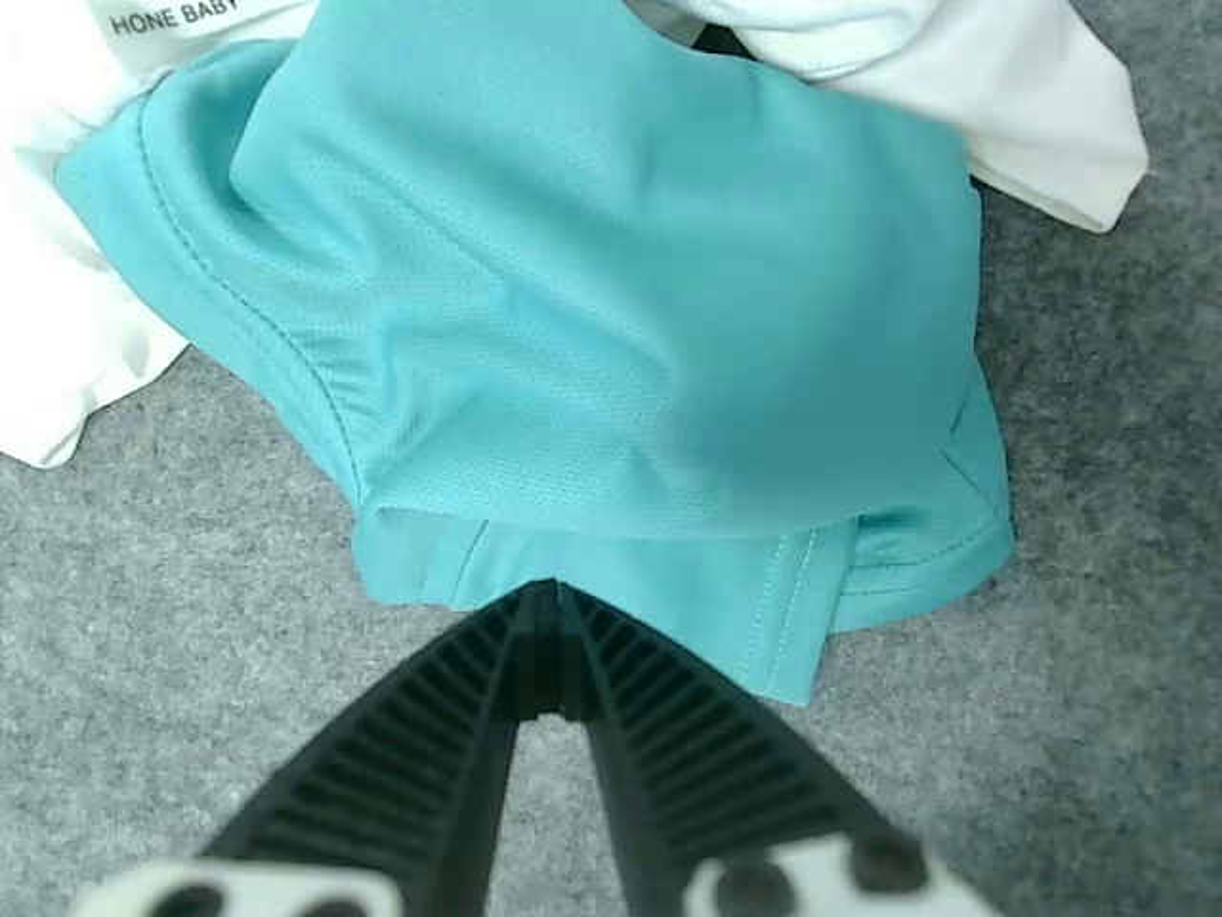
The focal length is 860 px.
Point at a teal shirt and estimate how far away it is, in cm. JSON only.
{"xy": [613, 308], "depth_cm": 15.6}
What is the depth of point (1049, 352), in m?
0.211
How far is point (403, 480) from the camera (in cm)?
19.2
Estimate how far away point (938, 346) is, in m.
0.184
